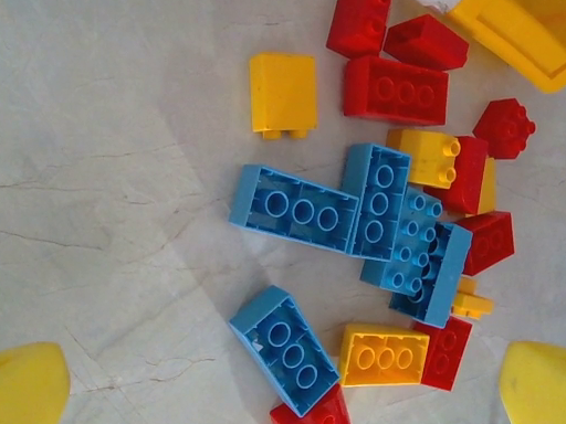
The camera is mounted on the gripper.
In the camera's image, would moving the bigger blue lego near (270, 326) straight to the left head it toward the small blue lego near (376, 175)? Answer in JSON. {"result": "no"}
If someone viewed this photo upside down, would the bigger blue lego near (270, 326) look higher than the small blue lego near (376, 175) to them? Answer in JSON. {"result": "yes"}
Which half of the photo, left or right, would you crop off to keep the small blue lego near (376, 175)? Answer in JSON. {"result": "left"}
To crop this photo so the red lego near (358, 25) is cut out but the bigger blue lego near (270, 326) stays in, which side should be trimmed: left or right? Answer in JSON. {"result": "right"}
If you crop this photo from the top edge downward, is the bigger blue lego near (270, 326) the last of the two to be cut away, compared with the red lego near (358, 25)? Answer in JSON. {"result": "yes"}
